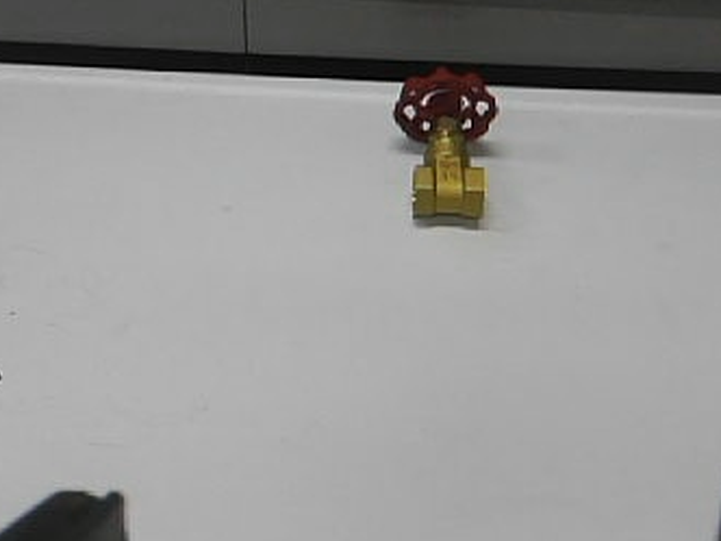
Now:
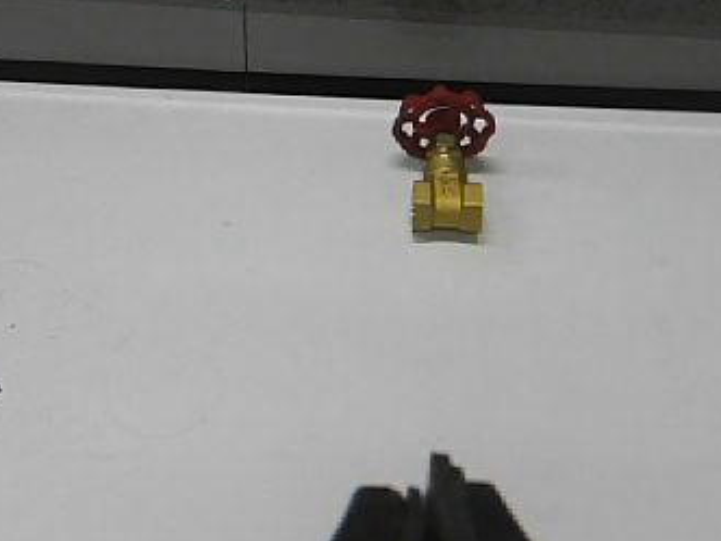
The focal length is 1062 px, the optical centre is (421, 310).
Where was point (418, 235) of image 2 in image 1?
[419, 221]
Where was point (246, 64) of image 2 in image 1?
[246, 45]
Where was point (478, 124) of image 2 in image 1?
[480, 108]
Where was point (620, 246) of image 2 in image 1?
[622, 231]
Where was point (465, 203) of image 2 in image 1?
[467, 188]
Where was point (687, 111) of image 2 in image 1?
[691, 93]
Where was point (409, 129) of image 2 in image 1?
[410, 112]
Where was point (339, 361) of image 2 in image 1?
[341, 348]
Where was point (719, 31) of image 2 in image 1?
out of view
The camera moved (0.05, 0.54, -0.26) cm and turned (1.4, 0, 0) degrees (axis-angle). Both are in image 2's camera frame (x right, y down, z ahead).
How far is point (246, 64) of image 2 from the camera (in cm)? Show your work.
In image 1: (246, 45)
Lens distortion: small
Corrected for the turn = (246, 45) rotated by (-1.4, 0, 0) degrees = (247, 72)
Parallax in y = 72 − 64 = 8 px, too small to triangulate
Estimated depth ≈ 58.7 cm
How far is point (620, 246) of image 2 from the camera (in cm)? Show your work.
In image 1: (622, 231)
Lens distortion: small
Corrected for the turn = (622, 231) rotated by (-1.4, 0, 0) degrees = (622, 257)
Parallax in y = 257 − 246 = 11 px
Pixels from centre = 257 − 310 = -53 px
Depth = (focal length × move down − pixels from centre × move ahead) / parallax = (1062 × 0.54 − (-53) × (-0.26)) / 11 = (573.48 − 13.78) / 11 = 559.7 / 11 = 50.9 cm
